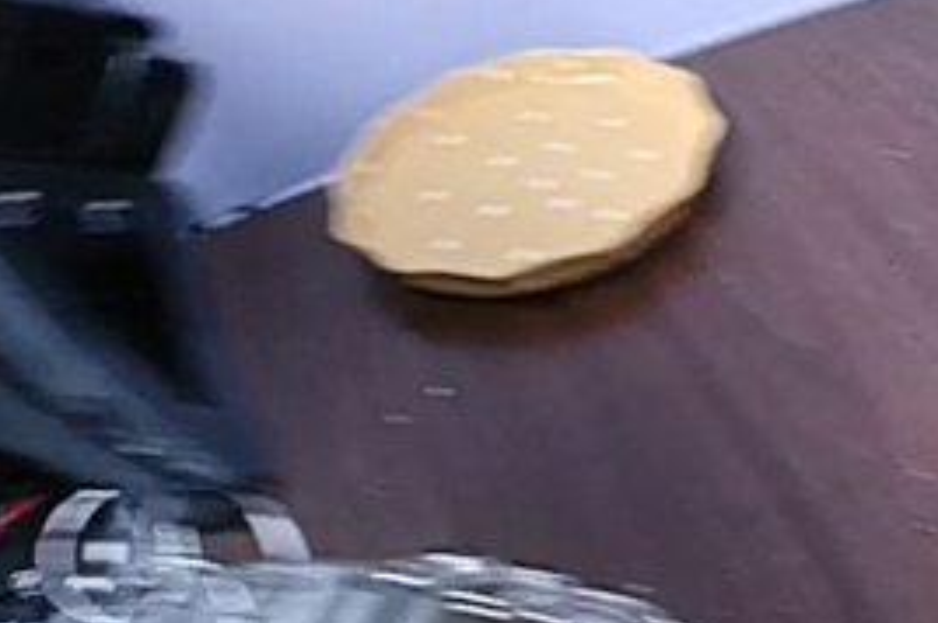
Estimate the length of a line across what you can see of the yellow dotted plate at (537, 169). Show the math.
Real span ≈ 19.7 cm
Edges: (335, 229), (719, 119)
Apparent span = √((719 - 335)² + (229 - 119)²) = 399 px
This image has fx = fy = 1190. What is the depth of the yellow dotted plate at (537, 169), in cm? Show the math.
Depth = focal length × real span / apparent span = 1190 × 19.7 / 399 = 58.8 cm
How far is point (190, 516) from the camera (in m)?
0.175
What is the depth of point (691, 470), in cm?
45.1
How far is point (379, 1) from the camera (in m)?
0.665
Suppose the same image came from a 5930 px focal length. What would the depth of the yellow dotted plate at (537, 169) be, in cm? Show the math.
Depth = focal length × real span / apparent span = 5930 × 19.7 / 399 = 292.8 cm
